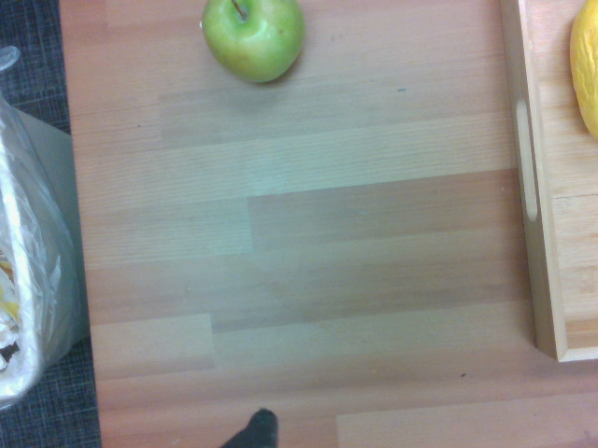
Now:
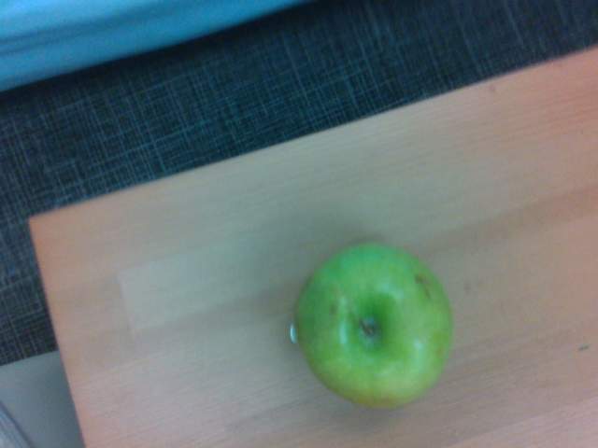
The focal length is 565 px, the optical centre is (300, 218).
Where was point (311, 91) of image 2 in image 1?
hidden
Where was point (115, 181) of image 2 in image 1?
hidden
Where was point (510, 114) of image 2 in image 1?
out of view
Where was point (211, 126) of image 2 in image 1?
hidden
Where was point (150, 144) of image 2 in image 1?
hidden
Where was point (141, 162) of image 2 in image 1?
hidden
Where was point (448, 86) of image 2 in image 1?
hidden
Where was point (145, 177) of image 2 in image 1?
hidden
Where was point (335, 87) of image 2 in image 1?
hidden
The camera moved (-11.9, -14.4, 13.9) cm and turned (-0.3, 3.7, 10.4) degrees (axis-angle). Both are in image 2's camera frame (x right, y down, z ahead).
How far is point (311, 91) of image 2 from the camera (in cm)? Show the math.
In image 1: hidden, so can't triangulate
Depth by eye ≈ 80.6 cm
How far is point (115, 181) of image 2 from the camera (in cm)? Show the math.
In image 1: hidden, so can't triangulate
Depth by eye ≈ 79.3 cm
